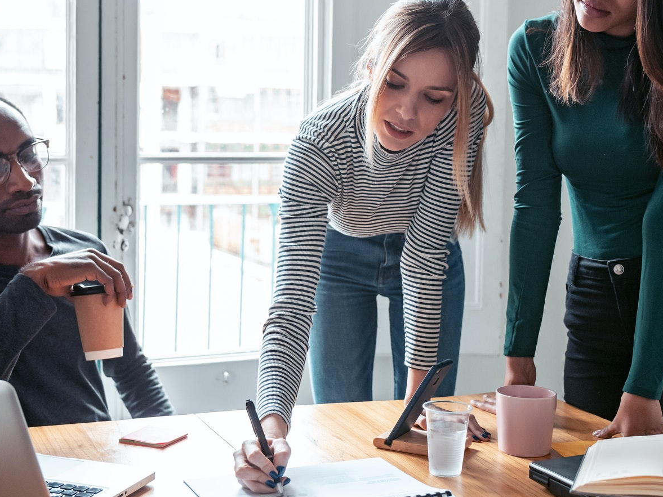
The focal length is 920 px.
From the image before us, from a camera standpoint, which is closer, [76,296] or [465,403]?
[465,403]

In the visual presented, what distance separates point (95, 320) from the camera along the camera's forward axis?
1421 mm

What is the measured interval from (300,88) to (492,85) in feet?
1.93

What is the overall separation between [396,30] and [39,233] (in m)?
0.84

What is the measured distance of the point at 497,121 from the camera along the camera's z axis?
278 cm

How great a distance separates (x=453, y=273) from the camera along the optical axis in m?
1.86

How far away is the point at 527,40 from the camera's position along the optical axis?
156cm

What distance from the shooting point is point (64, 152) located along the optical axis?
2.40 meters

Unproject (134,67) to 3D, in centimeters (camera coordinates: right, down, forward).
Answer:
(-52, -48, 242)

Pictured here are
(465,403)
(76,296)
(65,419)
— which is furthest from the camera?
(65,419)

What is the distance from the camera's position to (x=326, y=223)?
161 centimetres

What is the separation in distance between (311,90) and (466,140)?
1124mm

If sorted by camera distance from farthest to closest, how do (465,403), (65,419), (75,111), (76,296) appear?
1. (75,111)
2. (65,419)
3. (76,296)
4. (465,403)

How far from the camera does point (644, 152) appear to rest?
4.81 feet

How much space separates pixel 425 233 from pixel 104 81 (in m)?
1.17

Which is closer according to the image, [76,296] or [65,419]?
[76,296]

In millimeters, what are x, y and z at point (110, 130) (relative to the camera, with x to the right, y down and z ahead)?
(-586, -313, 2420)

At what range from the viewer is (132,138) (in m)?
2.44

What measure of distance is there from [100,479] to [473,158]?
0.88 metres

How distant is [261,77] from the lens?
8.53 feet

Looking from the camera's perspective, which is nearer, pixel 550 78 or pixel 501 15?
pixel 550 78

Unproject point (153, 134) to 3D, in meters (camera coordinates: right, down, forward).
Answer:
(-0.49, -0.31, 2.49)

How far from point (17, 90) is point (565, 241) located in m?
1.75
